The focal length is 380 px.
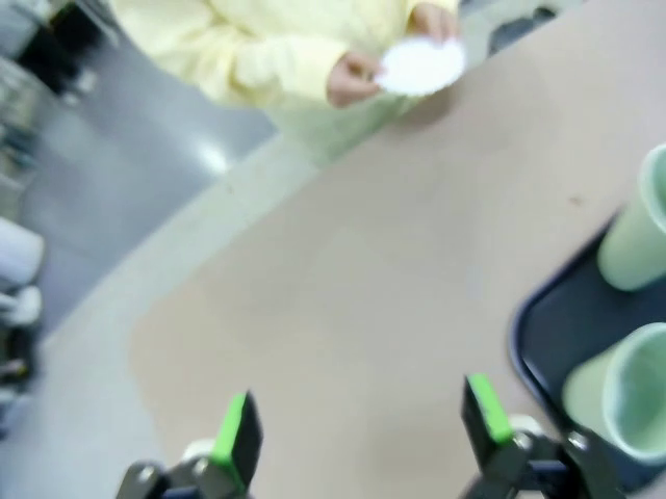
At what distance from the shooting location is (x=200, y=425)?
1.428 feet

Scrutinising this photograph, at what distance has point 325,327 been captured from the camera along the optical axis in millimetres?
423

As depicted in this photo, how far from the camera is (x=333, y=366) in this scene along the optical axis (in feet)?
1.33

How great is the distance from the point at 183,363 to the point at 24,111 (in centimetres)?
366.8

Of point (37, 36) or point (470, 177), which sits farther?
point (37, 36)

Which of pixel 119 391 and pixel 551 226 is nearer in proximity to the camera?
pixel 551 226

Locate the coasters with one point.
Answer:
(421,64)

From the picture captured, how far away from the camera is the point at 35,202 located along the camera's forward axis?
2.38 meters

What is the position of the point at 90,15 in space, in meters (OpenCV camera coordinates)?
(-2.080, -2.060, 2.305)

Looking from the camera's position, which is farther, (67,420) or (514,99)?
(67,420)

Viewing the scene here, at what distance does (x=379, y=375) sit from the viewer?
38.6cm

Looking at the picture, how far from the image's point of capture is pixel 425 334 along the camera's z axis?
1.259ft

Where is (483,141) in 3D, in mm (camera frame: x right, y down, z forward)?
(185, -139, 429)

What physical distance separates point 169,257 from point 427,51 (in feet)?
5.01

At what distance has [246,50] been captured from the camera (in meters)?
0.42

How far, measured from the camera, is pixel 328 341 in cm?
41.7

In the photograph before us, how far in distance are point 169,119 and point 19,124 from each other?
6.442ft

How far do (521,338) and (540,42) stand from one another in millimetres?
433
